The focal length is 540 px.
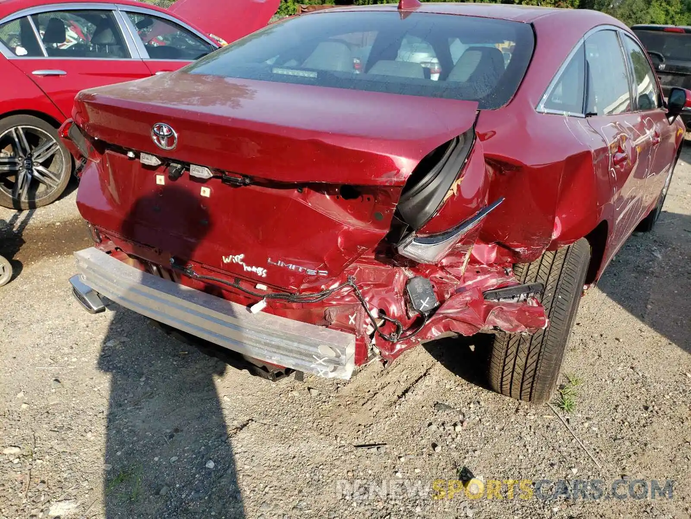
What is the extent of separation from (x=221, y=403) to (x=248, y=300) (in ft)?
2.68

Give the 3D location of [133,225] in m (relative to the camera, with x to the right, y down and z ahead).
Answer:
(-0.88, -0.14, 2.23)

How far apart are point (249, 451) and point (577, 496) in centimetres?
140

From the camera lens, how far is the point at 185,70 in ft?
9.28

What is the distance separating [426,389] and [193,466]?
3.99 ft

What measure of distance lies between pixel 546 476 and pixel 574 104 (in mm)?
1650

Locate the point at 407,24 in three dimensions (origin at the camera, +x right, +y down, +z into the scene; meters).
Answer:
(0.31, -1.18, 2.70)

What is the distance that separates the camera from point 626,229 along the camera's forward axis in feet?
10.7

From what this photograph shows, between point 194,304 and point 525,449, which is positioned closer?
point 194,304

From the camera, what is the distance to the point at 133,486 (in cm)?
216

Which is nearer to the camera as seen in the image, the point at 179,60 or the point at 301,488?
the point at 301,488

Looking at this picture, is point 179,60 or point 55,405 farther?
point 179,60

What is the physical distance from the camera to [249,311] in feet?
6.57

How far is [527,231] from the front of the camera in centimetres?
214

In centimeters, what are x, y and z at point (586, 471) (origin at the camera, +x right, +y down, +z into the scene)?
(106, 93, 235)

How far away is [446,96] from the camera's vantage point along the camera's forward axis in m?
2.20

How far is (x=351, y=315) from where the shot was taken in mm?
1931

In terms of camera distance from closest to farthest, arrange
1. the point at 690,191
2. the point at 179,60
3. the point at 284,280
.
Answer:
the point at 284,280, the point at 179,60, the point at 690,191

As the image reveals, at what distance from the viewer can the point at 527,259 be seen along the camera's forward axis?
2229 mm

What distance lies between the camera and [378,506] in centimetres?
214

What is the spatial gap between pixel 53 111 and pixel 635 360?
484cm

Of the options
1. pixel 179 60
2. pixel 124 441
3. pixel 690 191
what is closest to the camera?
pixel 124 441

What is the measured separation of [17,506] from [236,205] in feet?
4.70
